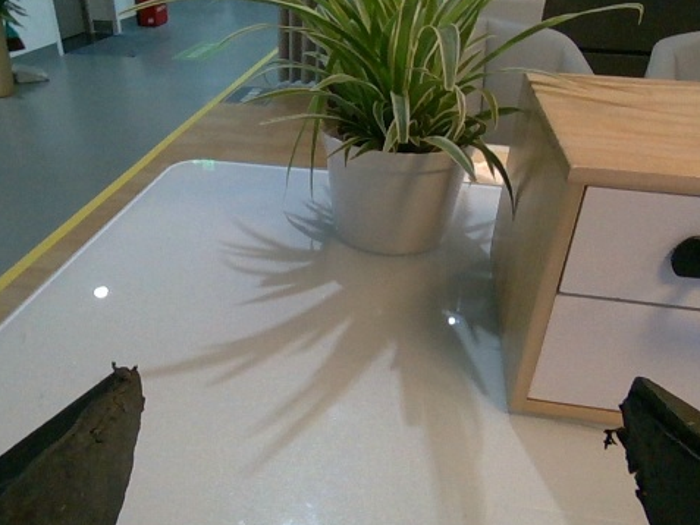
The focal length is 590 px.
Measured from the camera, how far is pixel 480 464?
427 millimetres

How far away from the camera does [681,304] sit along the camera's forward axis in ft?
1.314

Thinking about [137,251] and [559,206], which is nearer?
[559,206]

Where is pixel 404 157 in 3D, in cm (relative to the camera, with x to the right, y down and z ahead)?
(5.5, -10.7, 60.4)

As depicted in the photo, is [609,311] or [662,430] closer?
[662,430]

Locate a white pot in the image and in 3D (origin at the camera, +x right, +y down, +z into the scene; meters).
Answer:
(391, 195), at (0.044, -0.072, 0.633)

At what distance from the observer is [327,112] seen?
2.114ft

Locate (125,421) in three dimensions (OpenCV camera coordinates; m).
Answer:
(-0.036, 0.025, 0.091)

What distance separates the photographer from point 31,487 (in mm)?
68

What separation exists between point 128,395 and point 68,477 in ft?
0.064

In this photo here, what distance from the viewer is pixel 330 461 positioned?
424 mm

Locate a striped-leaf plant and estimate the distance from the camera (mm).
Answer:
(407, 27), 546 mm

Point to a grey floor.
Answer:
(3, 157)

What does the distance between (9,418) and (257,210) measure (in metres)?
0.412

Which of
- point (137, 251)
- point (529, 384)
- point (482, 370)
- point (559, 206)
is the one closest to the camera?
point (559, 206)

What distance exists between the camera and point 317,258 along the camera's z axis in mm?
680

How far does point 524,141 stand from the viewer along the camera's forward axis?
552 mm

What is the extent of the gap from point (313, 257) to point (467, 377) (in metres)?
0.248

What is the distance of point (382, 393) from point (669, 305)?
0.731 ft

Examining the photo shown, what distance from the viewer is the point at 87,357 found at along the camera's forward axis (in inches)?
20.24
